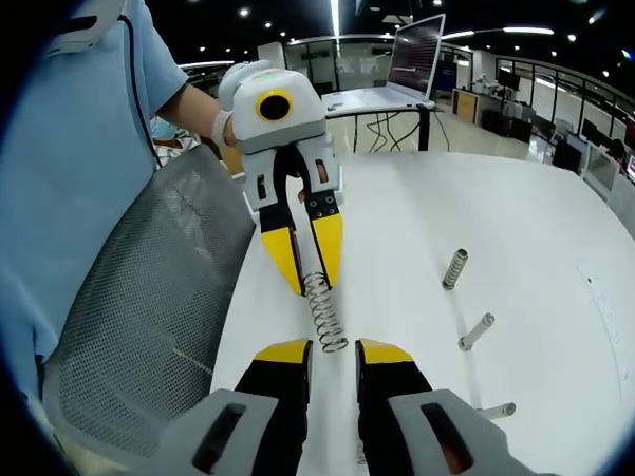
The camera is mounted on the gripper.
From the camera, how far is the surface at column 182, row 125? 26.7 cm
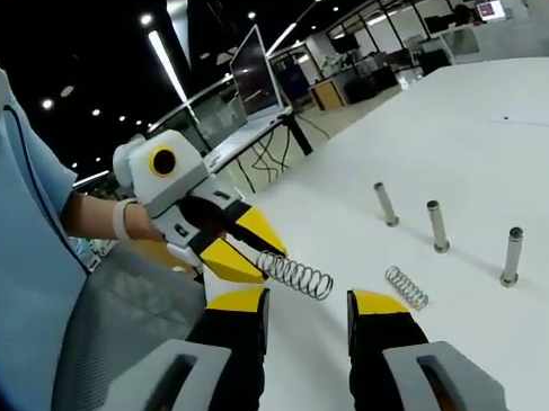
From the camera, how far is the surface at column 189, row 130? 496.6 cm
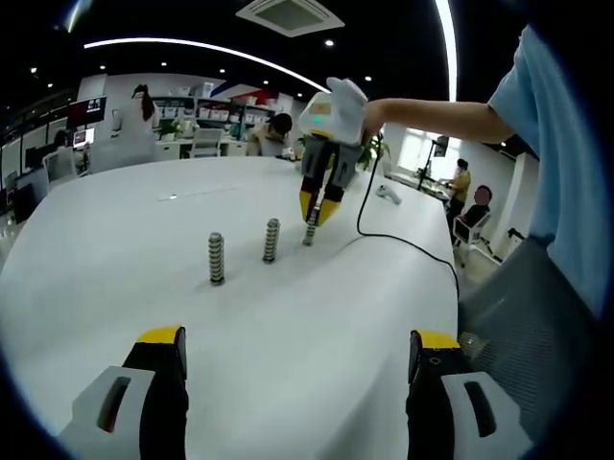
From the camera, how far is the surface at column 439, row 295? 25.5 cm
